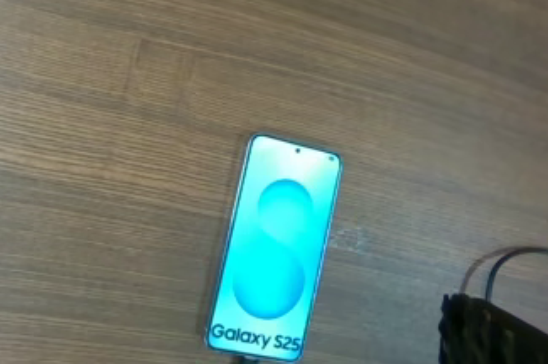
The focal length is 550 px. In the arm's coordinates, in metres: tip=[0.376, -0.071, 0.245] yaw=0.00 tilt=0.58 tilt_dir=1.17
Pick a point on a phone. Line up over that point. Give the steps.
Phone: pixel (290, 172)
Going straight down, the gripper lands at: (91, 210)
Offset right in the image: about 0.134 m
Offset up in the image: about 0.026 m
Image right, in the arm's axes = (cos(yaw), sin(yaw)) = (cos(0.00), sin(0.00)) = (1.000, 0.000)
Image up, in the arm's axes = (-sin(yaw), cos(yaw)) = (0.000, 1.000)
Move = offset right * image right + offset up * image up = 0.134 * (1.000, 0.000) + 0.026 * (0.000, 1.000) = (0.134, 0.026) m
Goal = tip + move = (0.376, -0.071) + (0.134, 0.026) = (0.510, -0.045) m
Distance to move = sqrt(0.134^2 + 0.026^2) = 0.136 m
Lined up before moving (within 0.02 m)? 0.136 >= 0.02, so no
